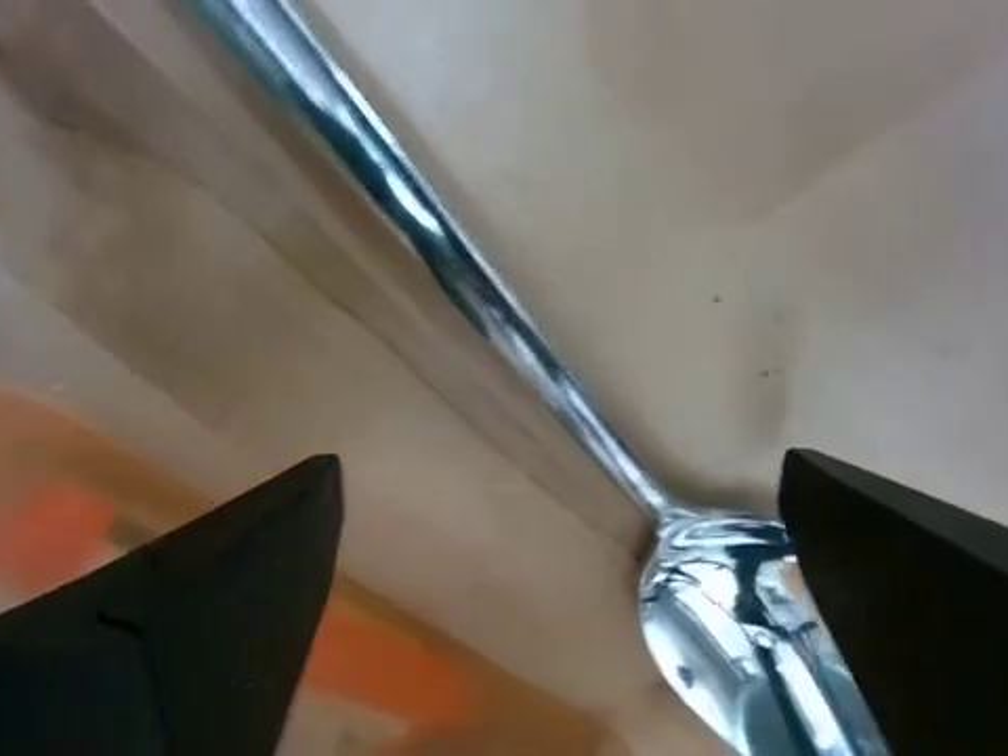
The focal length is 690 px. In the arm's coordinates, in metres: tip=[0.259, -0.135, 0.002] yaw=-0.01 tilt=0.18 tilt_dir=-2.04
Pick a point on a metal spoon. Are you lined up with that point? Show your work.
Metal spoon: pixel (742, 649)
Going straight down, the gripper lands at: (579, 452)
Offset right in the picture ~ 0.029 m
Offset up in the picture ~ -0.029 m
Picture right, in the arm's axes = (cos(yaw), sin(yaw)) = (cos(-0.01), sin(-0.01)) = (1.000, -0.010)
Picture up, in the arm's axes = (-sin(yaw), cos(yaw)) = (0.010, 1.000)
Move = offset right * picture right + offset up * picture up = 0.029 * (1.000, -0.010) + (-0.029) * (0.010, 1.000) = (0.029, -0.029) m
New position = tip + move = (0.259, -0.135) + (0.029, -0.029) = (0.288, -0.164) m
Length of the move = sqrt(0.029**2 + (-0.029)**2) = 0.041 m
Lined up (within 0.02 m)? 0.041 >= 0.02, so no
